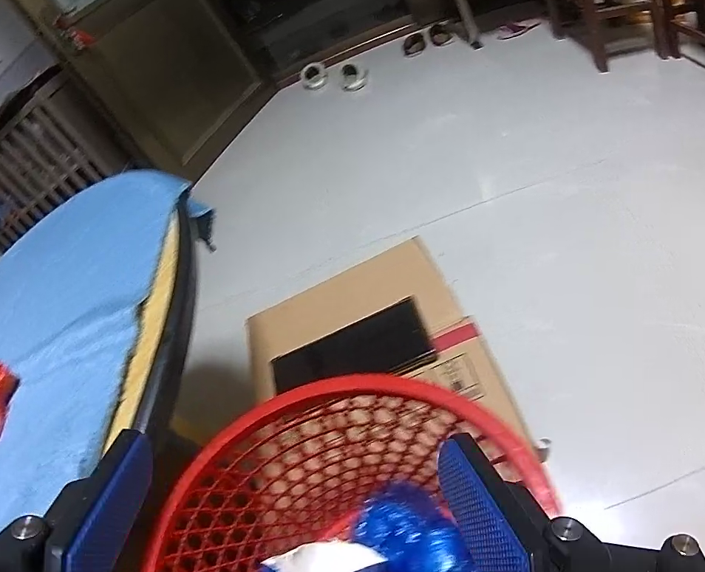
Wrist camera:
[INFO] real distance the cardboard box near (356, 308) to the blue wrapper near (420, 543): 26.2 centimetres
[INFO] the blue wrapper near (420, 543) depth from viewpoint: 25.3 centimetres
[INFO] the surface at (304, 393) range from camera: 27.3 centimetres
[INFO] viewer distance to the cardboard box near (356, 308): 47.2 centimetres
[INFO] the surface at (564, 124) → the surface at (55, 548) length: 150.9 centimetres
